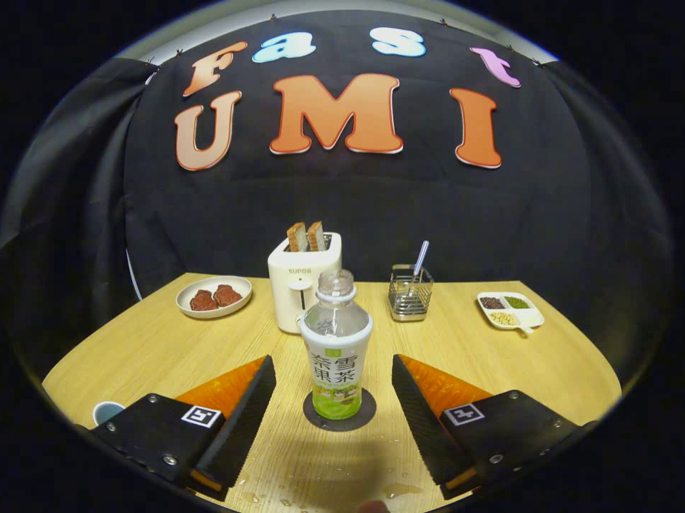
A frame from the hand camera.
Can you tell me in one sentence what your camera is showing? Two black and orange gripper fingers reach toward a bottle on a wooden table, with a white toaster, a plate of food, a wire basket and a divided dish behind it and a black curtain with colourful letters at the back.
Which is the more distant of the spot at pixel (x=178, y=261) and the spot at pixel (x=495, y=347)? The spot at pixel (x=178, y=261).
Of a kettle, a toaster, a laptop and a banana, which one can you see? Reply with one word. Toaster
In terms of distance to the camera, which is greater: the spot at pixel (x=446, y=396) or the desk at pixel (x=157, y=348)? The desk at pixel (x=157, y=348).
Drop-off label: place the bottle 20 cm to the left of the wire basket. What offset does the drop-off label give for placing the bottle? The label gives an offset of 20 cm.
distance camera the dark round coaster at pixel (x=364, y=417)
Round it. 9 inches.
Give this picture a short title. Tabletop scene with gripper
